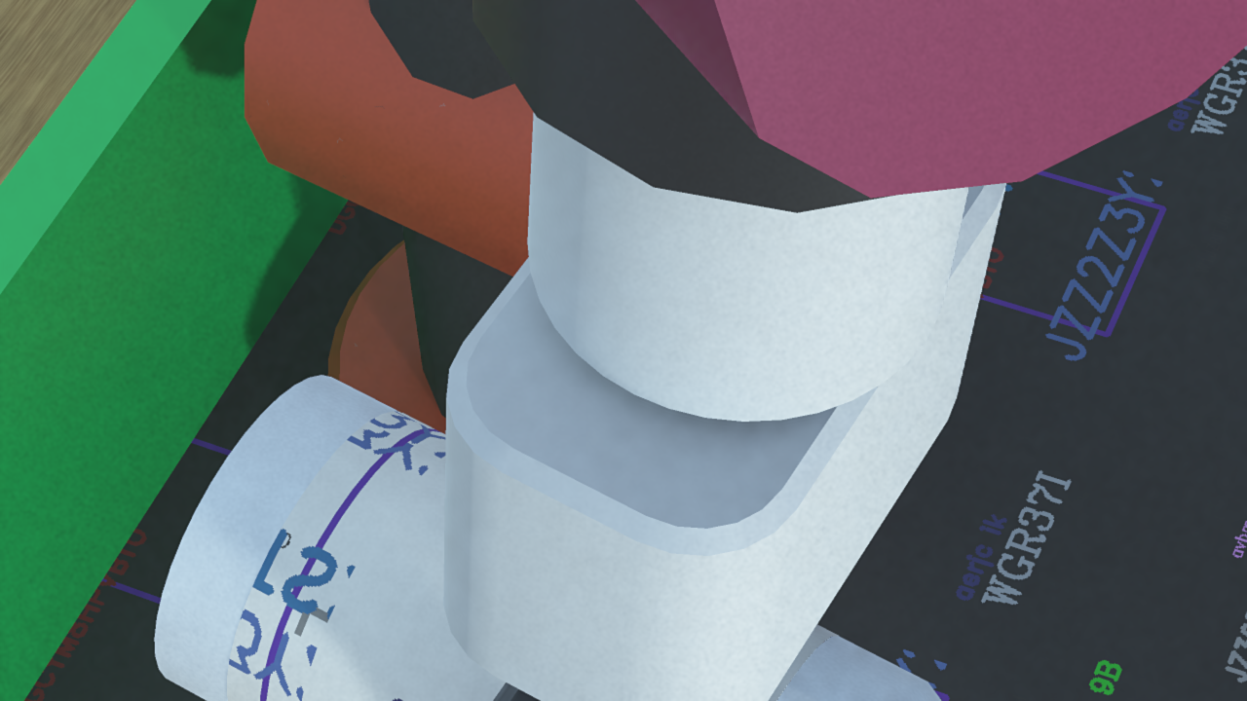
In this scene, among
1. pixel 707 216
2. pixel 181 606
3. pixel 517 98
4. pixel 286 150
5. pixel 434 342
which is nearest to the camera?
pixel 707 216

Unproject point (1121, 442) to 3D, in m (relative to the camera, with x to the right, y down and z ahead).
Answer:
(0.152, 0.028, 0.989)

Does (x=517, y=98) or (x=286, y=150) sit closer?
(x=517, y=98)

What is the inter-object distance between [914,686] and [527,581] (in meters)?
0.116

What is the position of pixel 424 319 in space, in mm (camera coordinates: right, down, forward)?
(-57, -9, 936)

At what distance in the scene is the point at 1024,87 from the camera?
0.337 metres

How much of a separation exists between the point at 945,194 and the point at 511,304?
0.217 ft

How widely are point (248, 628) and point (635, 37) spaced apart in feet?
0.702

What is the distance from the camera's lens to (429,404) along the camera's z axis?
0.965 m

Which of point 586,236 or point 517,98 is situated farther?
point 517,98

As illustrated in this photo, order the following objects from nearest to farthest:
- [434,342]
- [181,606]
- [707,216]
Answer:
[707,216] → [181,606] → [434,342]

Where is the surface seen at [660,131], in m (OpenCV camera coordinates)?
(0.004, -0.025, 0.371)

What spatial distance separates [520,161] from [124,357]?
0.567ft

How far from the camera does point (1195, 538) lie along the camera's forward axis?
0.966m

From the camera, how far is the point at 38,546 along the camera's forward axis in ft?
3.035

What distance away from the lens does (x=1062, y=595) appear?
955 millimetres

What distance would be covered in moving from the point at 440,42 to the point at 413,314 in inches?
7.20

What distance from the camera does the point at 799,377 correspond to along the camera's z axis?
0.421 m

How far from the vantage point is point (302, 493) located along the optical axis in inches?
21.61

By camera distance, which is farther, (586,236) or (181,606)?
(181,606)

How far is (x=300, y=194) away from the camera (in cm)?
102.6

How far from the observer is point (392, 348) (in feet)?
3.212

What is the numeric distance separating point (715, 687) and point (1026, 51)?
0.473 ft
